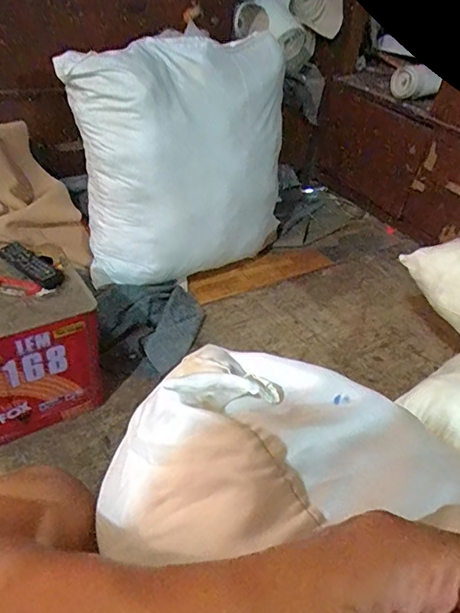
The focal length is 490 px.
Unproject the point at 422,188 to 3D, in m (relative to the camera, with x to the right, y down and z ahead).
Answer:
(0.616, -0.379, 1.558)

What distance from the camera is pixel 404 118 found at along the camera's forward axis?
1566mm

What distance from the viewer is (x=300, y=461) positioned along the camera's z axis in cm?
27.3

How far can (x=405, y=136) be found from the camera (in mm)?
1576

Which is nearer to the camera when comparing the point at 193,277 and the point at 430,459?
the point at 430,459

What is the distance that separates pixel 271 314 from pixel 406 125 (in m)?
0.82

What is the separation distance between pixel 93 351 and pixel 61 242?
0.47 metres

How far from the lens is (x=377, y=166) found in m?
1.71

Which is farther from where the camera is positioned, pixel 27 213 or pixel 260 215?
pixel 260 215

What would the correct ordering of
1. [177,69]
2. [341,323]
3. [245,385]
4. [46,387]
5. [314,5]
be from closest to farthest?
[245,385] < [46,387] < [177,69] < [341,323] < [314,5]

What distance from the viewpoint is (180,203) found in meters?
1.11

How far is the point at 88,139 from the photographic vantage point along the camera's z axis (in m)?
1.09

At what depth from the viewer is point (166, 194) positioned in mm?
1087

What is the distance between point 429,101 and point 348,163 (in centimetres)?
36.5

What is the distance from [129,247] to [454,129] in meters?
1.01

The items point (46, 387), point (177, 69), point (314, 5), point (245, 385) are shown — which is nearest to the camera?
point (245, 385)

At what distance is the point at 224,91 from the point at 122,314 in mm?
586

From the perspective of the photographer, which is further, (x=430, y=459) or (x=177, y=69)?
(x=177, y=69)

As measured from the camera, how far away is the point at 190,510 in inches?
10.40

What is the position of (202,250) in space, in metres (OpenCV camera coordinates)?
(-0.068, -0.140, 1.217)

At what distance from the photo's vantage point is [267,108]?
1.27 m

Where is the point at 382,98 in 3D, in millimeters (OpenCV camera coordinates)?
(507, -692, 1616)

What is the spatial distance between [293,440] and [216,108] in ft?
3.43
